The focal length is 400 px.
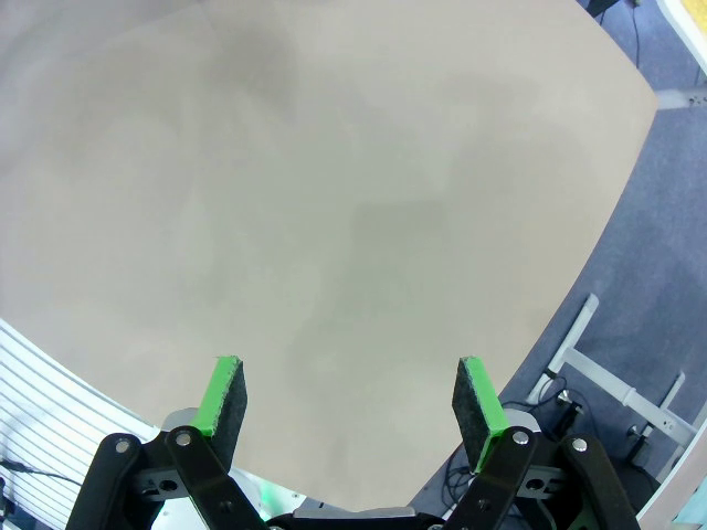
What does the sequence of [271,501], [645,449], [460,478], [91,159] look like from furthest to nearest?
1. [645,449]
2. [460,478]
3. [271,501]
4. [91,159]

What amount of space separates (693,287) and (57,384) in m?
2.356

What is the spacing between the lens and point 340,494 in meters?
0.379

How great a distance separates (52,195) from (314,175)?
9.23 inches

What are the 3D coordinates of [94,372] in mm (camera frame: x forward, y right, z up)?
(314, -245, -93)

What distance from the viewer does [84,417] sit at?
0.463 meters

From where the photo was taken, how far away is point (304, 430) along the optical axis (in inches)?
13.93

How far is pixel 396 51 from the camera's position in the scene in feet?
0.964

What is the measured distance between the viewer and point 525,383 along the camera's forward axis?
139.4 centimetres

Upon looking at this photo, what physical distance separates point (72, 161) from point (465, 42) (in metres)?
0.355

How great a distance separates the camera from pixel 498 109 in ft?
1.040

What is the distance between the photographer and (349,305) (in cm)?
33.4

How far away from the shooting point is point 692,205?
4.564 feet

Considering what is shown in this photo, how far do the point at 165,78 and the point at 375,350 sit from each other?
29.2 cm

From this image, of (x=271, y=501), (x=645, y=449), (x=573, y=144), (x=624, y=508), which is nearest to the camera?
(x=624, y=508)

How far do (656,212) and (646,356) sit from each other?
26.46 inches

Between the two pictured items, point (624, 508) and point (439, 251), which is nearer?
point (624, 508)

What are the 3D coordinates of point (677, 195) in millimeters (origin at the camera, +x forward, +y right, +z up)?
(1366, 1467, 353)

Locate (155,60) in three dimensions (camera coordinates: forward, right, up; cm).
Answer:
(26.6, -16.3, 17.5)

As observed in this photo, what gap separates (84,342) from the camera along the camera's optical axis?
0.306 metres

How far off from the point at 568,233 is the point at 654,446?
2.301 m

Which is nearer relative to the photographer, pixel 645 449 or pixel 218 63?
pixel 218 63
